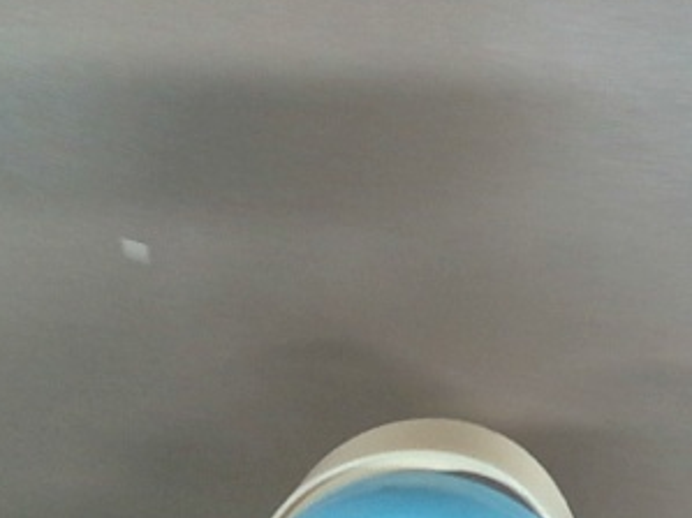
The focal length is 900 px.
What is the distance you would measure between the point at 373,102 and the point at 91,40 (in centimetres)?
6.8

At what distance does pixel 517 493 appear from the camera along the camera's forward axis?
0.450ft

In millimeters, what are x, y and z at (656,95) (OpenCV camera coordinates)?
(69, -37, 193)

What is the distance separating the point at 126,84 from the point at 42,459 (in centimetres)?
9.6

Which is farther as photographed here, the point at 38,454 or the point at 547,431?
the point at 38,454

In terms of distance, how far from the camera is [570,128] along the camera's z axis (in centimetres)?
19.8

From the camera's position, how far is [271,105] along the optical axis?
0.212m

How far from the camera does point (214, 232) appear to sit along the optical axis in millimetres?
219

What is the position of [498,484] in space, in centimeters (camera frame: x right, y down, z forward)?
(2.4, 3.5, 13.8)

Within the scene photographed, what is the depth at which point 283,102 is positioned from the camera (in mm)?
211

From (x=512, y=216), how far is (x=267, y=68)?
0.066 m

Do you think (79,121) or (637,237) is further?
(79,121)

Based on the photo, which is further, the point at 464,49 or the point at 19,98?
the point at 19,98

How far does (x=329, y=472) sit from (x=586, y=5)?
0.116 meters

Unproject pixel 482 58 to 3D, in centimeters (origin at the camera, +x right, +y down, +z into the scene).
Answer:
(3.1, -4.5, 20.0)

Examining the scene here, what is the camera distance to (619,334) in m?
0.203

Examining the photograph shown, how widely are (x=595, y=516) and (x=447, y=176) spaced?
90 mm

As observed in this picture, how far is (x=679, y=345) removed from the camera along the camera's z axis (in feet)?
0.656

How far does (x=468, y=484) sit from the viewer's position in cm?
13.5

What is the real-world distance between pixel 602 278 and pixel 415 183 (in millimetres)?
49

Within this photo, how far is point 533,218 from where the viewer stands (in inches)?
7.99
